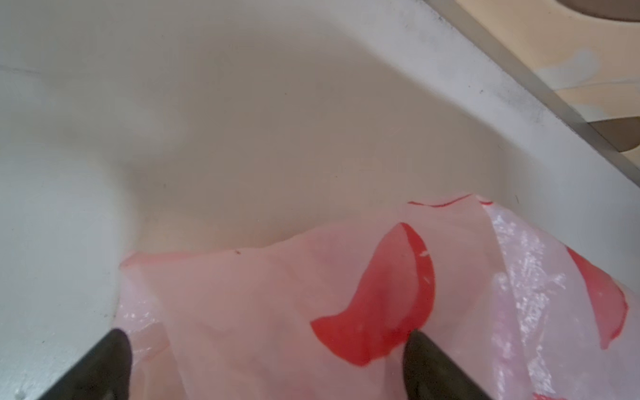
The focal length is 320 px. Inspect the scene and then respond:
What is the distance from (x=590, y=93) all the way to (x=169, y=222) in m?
0.419

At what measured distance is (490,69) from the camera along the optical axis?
282mm

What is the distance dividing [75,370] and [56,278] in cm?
8.1

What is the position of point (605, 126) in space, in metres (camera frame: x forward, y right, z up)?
(0.419, 0.322, 0.083)

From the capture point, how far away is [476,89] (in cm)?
27.5

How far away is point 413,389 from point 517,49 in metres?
0.320

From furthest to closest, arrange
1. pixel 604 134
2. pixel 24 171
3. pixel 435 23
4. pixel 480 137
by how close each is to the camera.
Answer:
pixel 604 134, pixel 480 137, pixel 435 23, pixel 24 171

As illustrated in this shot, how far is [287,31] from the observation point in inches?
6.89

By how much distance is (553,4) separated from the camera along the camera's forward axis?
0.851ft

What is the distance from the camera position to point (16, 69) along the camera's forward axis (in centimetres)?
10.8

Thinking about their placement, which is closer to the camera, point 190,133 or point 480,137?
point 190,133

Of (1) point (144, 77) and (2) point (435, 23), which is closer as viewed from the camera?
(1) point (144, 77)

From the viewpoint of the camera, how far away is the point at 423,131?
24.5 cm

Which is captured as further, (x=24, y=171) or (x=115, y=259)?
(x=115, y=259)

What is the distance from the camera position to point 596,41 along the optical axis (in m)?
0.288

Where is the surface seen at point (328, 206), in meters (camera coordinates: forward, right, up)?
(0.205, 0.004, -0.003)

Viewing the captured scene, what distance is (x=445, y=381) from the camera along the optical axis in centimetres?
8.3

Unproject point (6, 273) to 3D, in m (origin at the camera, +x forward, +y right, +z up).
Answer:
(0.117, -0.131, -0.029)

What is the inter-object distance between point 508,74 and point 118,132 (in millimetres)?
325

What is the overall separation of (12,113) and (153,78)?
0.192ft

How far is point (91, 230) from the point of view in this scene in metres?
0.132

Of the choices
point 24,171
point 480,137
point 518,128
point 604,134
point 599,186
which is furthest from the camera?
point 604,134

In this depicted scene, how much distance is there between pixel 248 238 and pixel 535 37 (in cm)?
29.7
